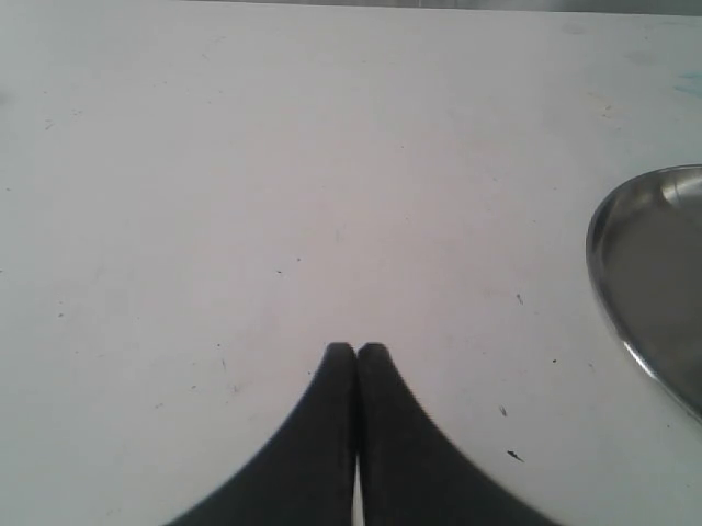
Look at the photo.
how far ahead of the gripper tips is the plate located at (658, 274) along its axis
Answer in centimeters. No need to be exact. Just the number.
20
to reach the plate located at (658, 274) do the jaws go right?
Yes.
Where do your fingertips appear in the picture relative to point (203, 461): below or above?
Above.
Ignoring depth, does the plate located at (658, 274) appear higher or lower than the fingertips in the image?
Higher.
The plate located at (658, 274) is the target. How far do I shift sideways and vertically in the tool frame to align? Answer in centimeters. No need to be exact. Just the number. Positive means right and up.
18, -6
